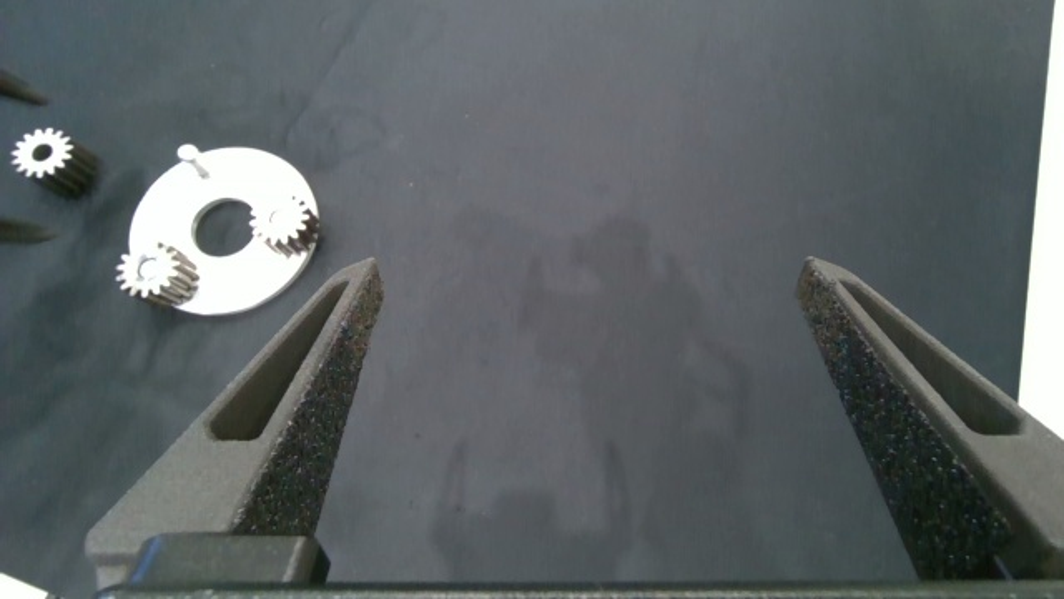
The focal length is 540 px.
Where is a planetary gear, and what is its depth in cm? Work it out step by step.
Location: (286, 223)
Edge pixels: (256, 237), (318, 219)
Apparent span = √((318 − 256)² + (237 − 219)²) = 65 px
Physical span ≈ 4.6 cm
Distance = focal length × physical span / apparent span = 540 × 4.6 / 65 = 38.2 cm
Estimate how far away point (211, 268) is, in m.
0.401
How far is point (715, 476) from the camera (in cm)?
38.1
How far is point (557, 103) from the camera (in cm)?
46.6
